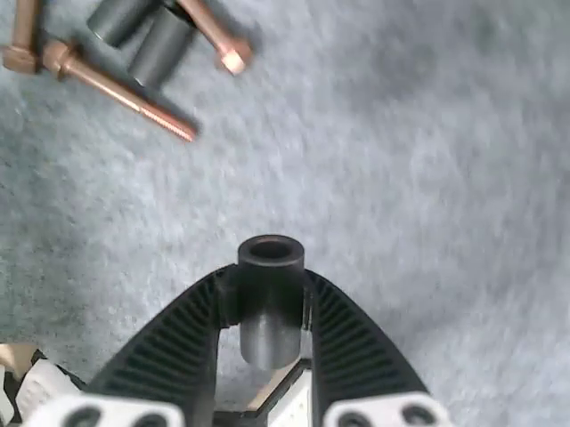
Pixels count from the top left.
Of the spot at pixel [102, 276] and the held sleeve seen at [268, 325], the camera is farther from the spot at pixel [102, 276].
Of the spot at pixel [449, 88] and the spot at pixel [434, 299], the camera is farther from the spot at pixel [434, 299].
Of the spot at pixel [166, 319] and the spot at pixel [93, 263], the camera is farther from the spot at pixel [93, 263].
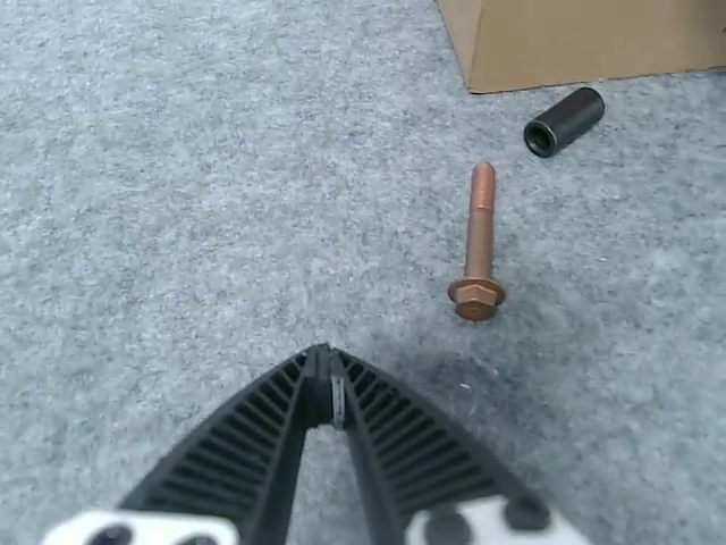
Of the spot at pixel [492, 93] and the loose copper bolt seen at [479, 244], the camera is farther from the spot at pixel [492, 93].
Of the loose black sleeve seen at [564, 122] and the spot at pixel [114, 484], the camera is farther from the loose black sleeve seen at [564, 122].
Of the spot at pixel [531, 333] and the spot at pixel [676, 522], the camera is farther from the spot at pixel [531, 333].
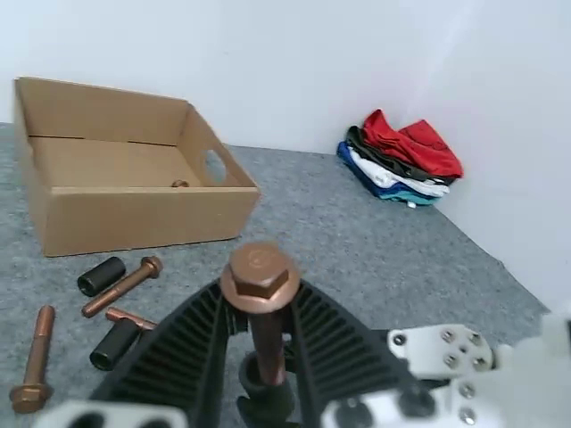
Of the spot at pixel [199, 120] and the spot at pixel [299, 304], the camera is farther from the spot at pixel [199, 120].
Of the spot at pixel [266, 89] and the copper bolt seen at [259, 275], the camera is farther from the spot at pixel [266, 89].
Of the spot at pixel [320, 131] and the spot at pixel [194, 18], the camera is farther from the spot at pixel [320, 131].
